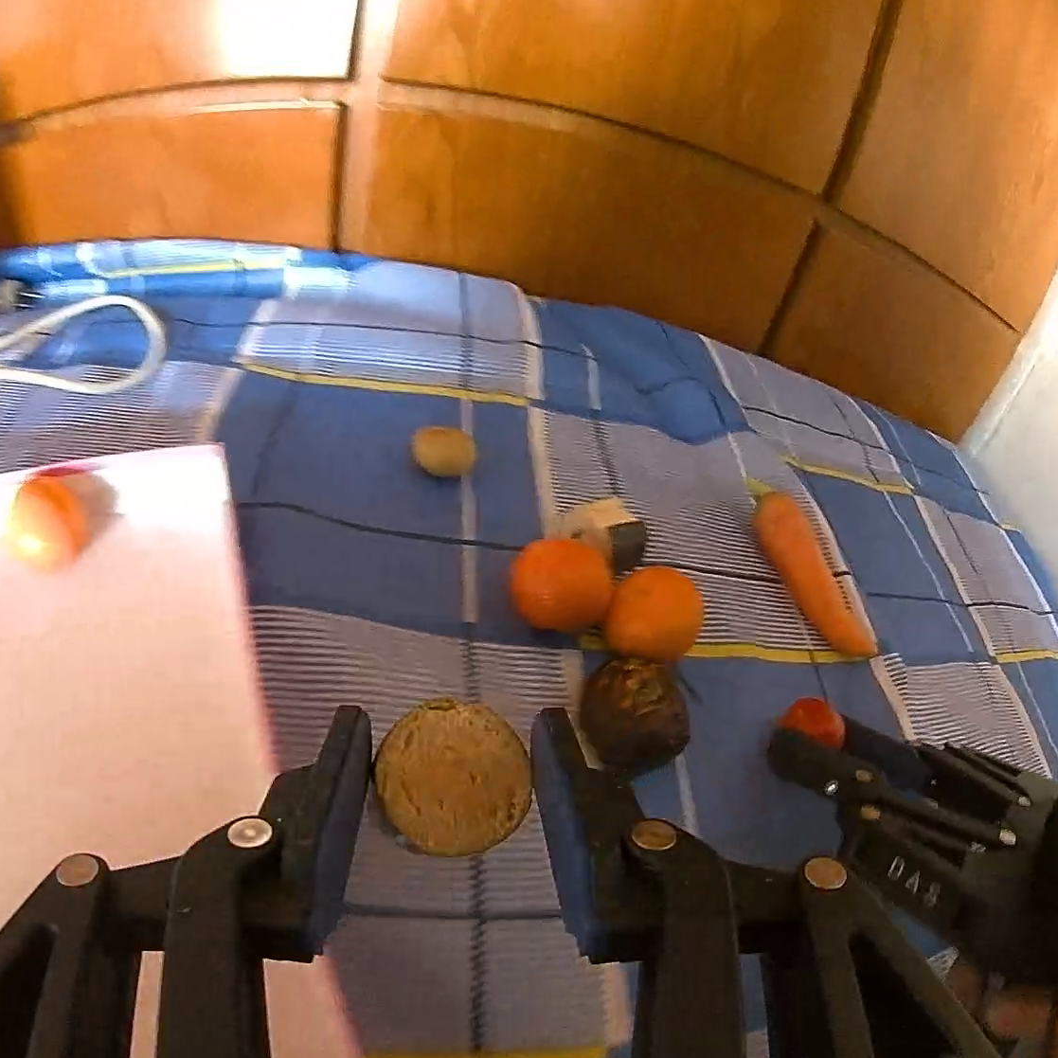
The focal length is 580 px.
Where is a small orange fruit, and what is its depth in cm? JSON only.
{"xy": [560, 578], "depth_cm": 21.4}
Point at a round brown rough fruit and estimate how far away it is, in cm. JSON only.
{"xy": [450, 770], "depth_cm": 10.8}
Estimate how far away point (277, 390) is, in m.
0.303
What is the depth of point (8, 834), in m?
0.133
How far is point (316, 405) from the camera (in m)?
0.300
